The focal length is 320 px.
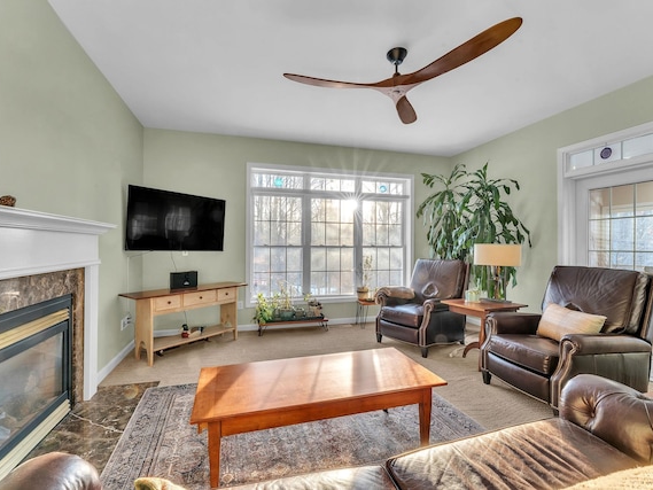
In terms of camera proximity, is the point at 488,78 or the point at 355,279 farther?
the point at 355,279

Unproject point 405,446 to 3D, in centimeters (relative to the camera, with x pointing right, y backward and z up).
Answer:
(46, -187, -117)

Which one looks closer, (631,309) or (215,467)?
(215,467)

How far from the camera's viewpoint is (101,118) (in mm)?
2807

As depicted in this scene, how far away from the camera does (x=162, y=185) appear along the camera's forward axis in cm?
405

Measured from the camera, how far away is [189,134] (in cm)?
414

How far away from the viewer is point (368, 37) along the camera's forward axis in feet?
7.55

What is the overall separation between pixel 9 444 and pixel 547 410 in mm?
3303

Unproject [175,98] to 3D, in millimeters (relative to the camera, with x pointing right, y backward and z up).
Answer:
(-1523, -3216, 1475)

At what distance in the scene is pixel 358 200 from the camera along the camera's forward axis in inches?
194

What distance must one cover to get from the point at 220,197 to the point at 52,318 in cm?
248

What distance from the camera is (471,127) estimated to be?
4.04m

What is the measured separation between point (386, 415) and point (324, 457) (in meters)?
0.60

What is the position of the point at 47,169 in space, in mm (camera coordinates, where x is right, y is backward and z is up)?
(-1802, -2058, 489)

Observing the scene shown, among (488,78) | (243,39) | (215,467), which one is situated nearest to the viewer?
(215,467)

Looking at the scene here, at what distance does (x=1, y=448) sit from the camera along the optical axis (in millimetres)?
1589

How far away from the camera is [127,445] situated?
1.87m

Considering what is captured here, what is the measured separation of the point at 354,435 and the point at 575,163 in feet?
11.8

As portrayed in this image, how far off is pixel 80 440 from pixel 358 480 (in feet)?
6.11

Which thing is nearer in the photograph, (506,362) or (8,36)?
(8,36)

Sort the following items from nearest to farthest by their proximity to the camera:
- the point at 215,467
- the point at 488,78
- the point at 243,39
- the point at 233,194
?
the point at 215,467 < the point at 243,39 < the point at 488,78 < the point at 233,194

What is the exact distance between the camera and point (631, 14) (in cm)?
209

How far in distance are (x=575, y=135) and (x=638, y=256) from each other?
4.46 ft
